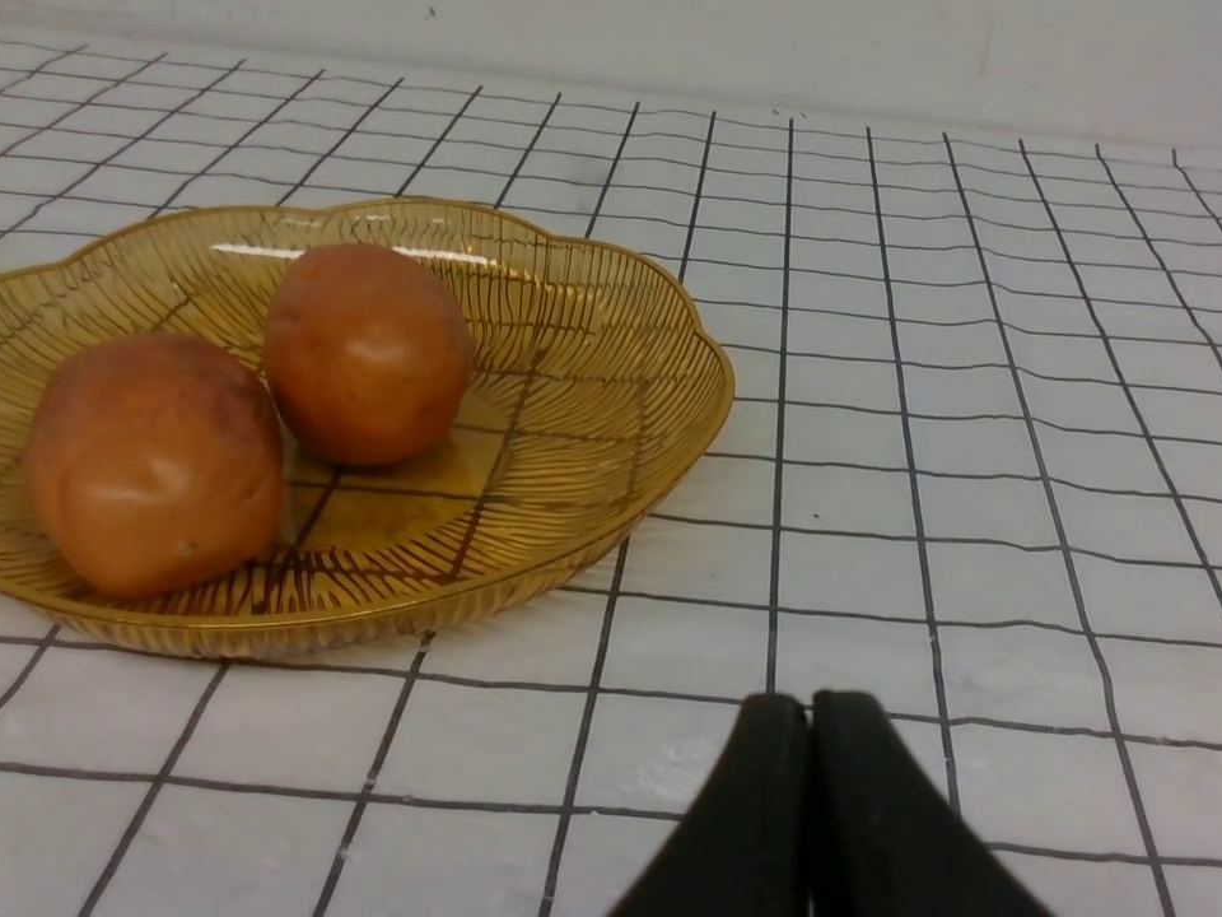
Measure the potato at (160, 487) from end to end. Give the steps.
Physical span ≈ 7.4 cm
Edges: (122, 337), (186, 586)
Span in pixels = √((186 - 122)² + (586 - 337)²) = 257 px
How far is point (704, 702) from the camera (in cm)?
31.4
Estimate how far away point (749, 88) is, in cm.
73.1
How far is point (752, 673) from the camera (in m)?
0.324
